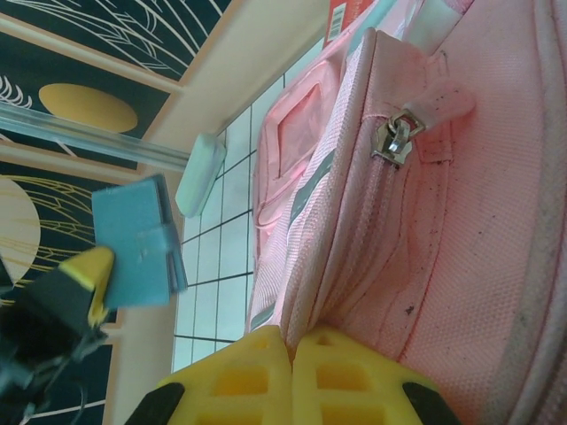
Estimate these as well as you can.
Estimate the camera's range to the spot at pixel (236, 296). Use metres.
Roughly 0.551m.
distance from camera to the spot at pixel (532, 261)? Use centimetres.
It's about 8.6cm away.
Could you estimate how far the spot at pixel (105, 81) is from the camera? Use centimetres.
I'd say 62.4cm.
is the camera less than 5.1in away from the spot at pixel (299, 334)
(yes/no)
Yes.
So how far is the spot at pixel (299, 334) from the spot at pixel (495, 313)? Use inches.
Best guess: 1.9in.
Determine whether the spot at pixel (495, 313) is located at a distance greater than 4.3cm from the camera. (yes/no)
Yes.
